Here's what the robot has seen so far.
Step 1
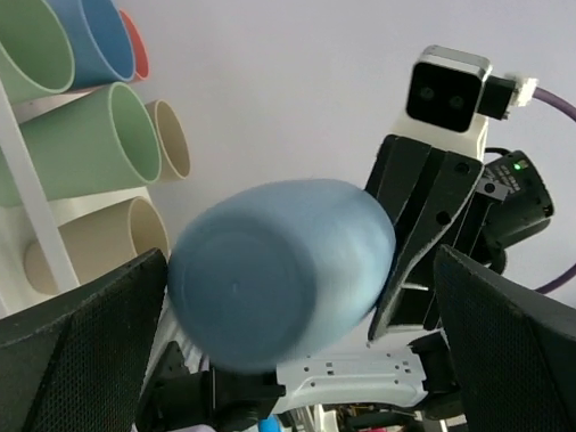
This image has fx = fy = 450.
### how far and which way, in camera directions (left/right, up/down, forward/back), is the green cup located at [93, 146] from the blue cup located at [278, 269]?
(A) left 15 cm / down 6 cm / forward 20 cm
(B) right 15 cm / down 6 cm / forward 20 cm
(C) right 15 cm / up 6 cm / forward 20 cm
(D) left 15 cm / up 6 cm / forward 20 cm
D

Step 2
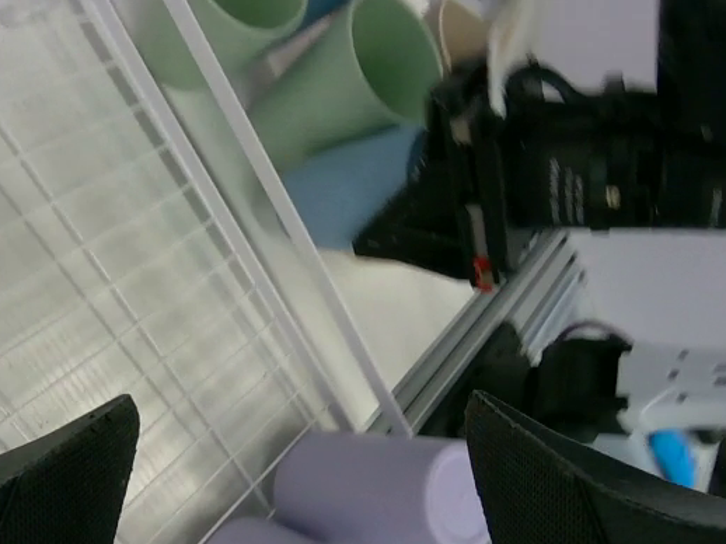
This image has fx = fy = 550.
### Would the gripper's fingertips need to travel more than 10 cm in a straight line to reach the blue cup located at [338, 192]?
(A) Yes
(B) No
A

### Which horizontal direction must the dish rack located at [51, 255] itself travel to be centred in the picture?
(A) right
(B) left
A

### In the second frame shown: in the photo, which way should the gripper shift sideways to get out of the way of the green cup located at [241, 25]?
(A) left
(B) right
B

